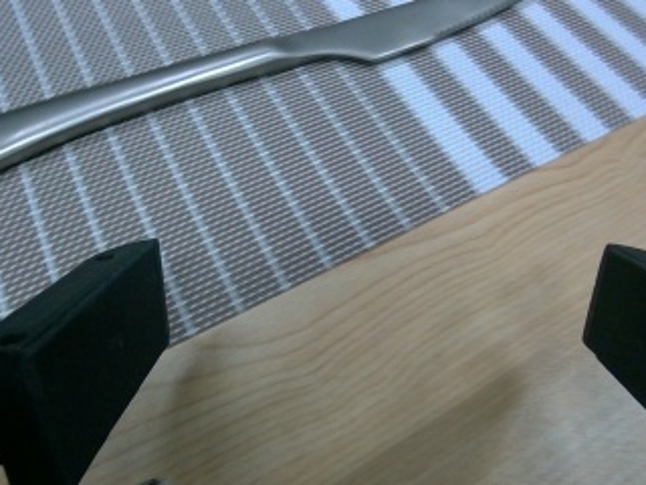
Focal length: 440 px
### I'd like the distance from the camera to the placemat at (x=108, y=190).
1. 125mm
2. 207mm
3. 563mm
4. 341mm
1

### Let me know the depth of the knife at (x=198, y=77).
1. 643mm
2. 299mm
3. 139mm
3

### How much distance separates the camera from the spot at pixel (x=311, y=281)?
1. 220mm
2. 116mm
2

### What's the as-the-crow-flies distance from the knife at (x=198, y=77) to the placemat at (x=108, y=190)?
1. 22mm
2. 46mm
2

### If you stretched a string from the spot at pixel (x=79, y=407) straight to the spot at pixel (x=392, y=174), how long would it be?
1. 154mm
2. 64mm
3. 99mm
3

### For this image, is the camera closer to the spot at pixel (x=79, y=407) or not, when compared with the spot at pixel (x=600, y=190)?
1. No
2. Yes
2

